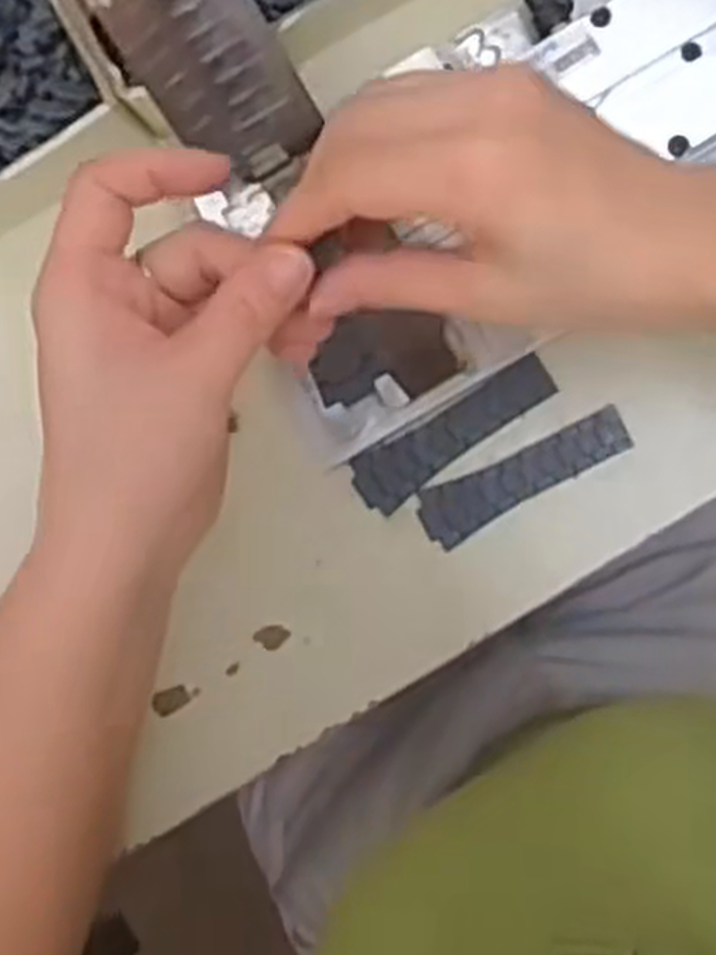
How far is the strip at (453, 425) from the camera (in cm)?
43.5
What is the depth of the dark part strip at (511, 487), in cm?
43.4
